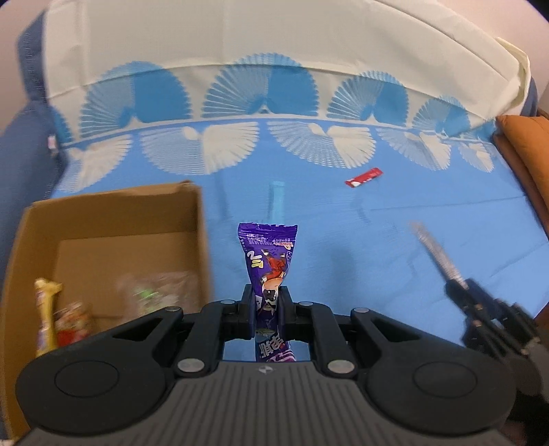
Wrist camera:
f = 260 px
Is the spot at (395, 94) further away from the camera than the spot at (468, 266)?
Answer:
yes
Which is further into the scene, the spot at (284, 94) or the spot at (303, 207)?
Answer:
spot at (284, 94)
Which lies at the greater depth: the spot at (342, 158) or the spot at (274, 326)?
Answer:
spot at (342, 158)
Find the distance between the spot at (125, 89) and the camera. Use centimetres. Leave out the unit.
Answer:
42
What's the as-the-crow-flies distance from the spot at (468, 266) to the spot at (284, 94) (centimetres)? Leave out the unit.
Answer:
56
